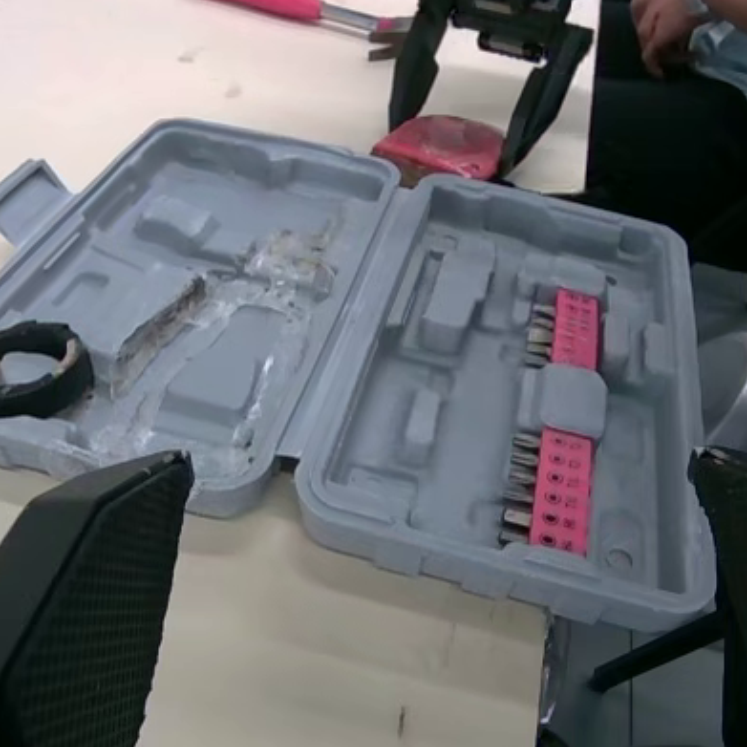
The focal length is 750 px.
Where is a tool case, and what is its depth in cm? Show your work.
Location: (276, 306)
Edge pixels: (11, 261), (698, 444)
Size in the image = √((698 - 11)² + (444 - 261)²) = 711 px
Actual size ≈ 24.8 cm
Depth = focal length × actual size / size in the image = 750 × 24.8 / 711 = 26.2 cm
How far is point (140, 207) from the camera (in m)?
0.319
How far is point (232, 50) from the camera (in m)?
0.470
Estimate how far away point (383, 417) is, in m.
0.247
